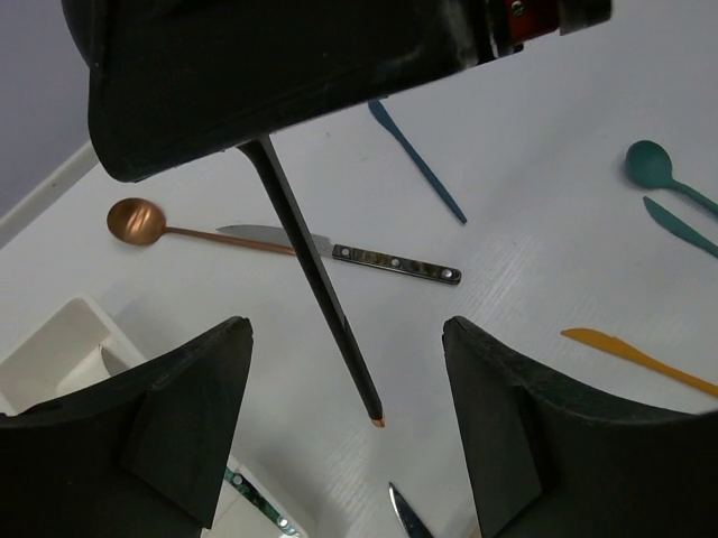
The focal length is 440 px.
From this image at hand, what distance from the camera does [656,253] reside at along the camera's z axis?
0.360 meters

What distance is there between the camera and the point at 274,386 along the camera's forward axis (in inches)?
14.26

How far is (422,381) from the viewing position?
1.142 ft

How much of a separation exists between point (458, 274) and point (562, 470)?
12.32 inches

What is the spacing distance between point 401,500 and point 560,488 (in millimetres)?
287

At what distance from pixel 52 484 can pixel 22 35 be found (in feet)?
1.675

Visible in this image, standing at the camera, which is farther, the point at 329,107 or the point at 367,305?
the point at 367,305

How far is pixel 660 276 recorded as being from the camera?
35.3 cm

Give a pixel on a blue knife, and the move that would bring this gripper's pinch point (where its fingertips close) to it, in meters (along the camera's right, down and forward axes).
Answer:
[415,163], offset (0.058, -0.125, 0.276)

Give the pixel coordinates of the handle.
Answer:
(320, 291)

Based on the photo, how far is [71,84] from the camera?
0.463m

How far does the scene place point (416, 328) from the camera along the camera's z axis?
14.35 inches

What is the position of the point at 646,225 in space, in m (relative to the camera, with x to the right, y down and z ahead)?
(0.242, -0.042, 0.370)

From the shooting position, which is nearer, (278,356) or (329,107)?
(329,107)

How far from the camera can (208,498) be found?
0.112m

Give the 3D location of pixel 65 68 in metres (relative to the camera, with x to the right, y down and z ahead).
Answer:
(-0.308, -0.214, 0.450)

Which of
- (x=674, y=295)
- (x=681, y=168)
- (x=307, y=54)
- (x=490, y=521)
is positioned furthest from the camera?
(x=681, y=168)

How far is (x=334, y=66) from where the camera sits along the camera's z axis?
6.1 centimetres

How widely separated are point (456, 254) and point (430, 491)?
190 mm
